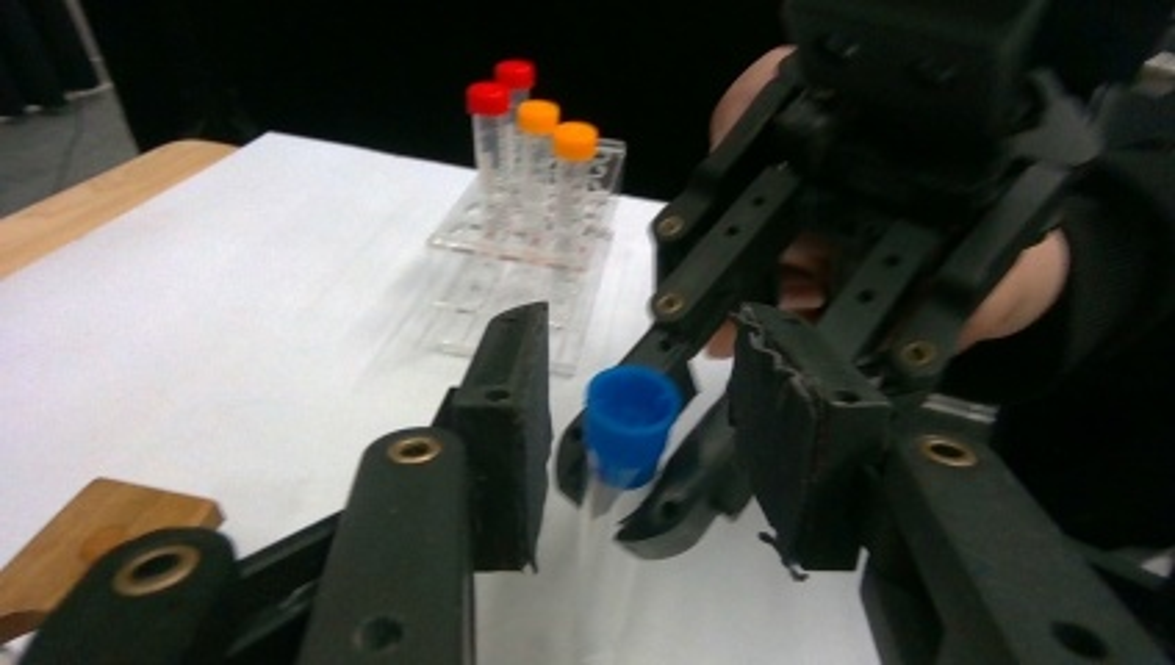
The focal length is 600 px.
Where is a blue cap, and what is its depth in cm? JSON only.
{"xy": [633, 397], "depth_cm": 11.1}
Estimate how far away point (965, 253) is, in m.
0.125
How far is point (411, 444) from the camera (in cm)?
7.4
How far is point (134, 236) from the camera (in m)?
0.399
